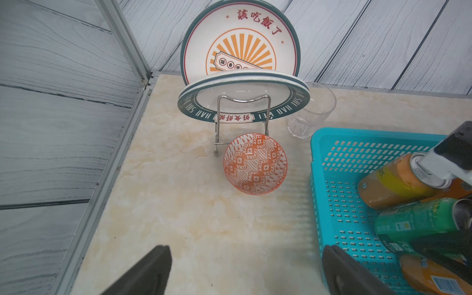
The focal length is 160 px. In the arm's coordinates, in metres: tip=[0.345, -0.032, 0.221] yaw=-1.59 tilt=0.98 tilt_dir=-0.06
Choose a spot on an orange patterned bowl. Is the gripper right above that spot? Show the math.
Orange patterned bowl: at (254, 160)
Spot straight below the gripper: (234, 253)
Error right in the picture ≈ 0.039 m
Error up in the picture ≈ 0.159 m
Picture right, in the arm's axes = (cos(yaw), sin(yaw)) = (cos(-1.59), sin(-1.59)) = (-0.019, -1.000)
Picture up, in the arm's axes = (-sin(yaw), cos(yaw)) = (1.000, -0.019)
Move = error right · picture right + error up · picture up = 0.039 · (-0.019, -1.000) + 0.159 · (1.000, -0.019) = (0.158, -0.042) m
New position = tip + move = (0.345, -0.032) + (0.158, -0.042) = (0.503, -0.074) m
Length of the move = √(0.158² + (-0.042)²) = 0.163 m
Lined up (within 0.02 m)? 0.163 ≥ 0.02, so no
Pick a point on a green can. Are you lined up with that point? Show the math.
Green can: at (404, 223)
Spot straight below the gripper: (234, 253)
Error right in the picture ≈ 0.240 m
Error up in the picture ≈ 0.035 m
Picture right, in the arm's axes = (cos(yaw), sin(yaw)) = (cos(-1.59), sin(-1.59)) = (-0.019, -1.000)
Picture up, in the arm's axes = (-sin(yaw), cos(yaw)) = (1.000, -0.019)
Move = error right · picture right + error up · picture up = 0.240 · (-0.019, -1.000) + 0.035 · (1.000, -0.019) = (0.030, -0.241) m
New position = tip + move = (0.345, -0.032) + (0.030, -0.241) = (0.375, -0.273) m
Length of the move = √(0.030² + (-0.241)²) = 0.243 m
Lined up (within 0.02 m)? 0.243 ≥ 0.02, so no
